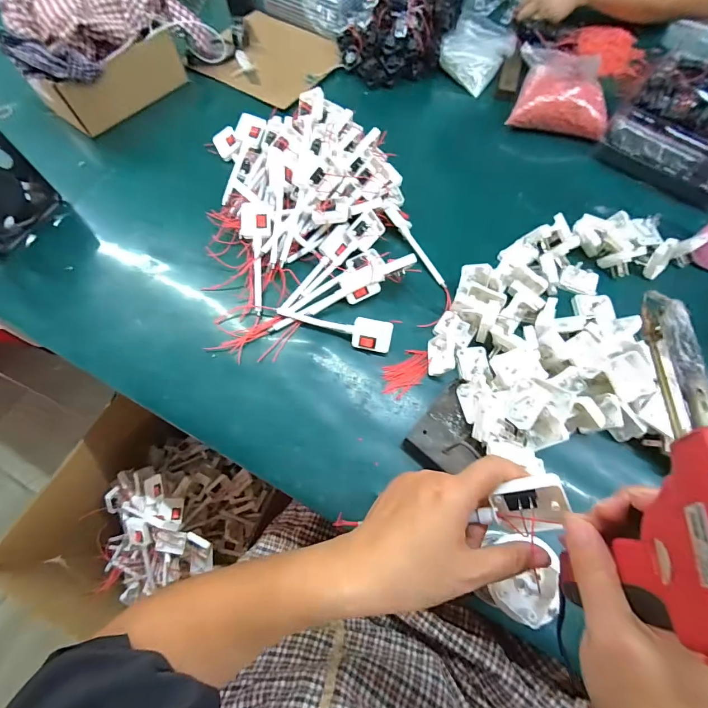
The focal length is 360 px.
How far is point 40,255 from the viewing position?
52.1cm

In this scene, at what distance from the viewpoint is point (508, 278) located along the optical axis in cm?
48.7

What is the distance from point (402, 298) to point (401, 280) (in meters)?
0.025

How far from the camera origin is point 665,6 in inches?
28.18

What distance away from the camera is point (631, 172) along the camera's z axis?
0.583 meters

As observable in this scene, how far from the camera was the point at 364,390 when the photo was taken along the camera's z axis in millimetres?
438

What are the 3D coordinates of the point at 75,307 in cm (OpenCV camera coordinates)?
(-37.9, -6.4, 48.8)

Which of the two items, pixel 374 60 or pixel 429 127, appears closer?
pixel 374 60

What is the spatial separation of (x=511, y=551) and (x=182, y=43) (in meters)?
0.913

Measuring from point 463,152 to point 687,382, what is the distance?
0.726 meters

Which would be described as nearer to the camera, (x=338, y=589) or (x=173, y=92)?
(x=338, y=589)

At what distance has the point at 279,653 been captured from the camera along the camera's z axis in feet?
1.204

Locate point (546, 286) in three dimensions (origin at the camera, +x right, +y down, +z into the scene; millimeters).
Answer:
(250, -87, 465)

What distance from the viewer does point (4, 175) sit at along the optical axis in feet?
1.585

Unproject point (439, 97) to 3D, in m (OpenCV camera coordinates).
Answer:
(0.170, -0.513, 0.716)

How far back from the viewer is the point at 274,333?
1.526 ft

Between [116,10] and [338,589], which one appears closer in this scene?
[338,589]

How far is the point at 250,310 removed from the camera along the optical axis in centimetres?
48.1

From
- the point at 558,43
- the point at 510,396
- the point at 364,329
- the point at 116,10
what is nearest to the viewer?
the point at 510,396

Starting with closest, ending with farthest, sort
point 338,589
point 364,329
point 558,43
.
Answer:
1. point 338,589
2. point 364,329
3. point 558,43

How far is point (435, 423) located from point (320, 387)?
14.1cm

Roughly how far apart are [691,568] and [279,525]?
45.1cm

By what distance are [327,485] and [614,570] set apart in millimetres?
258
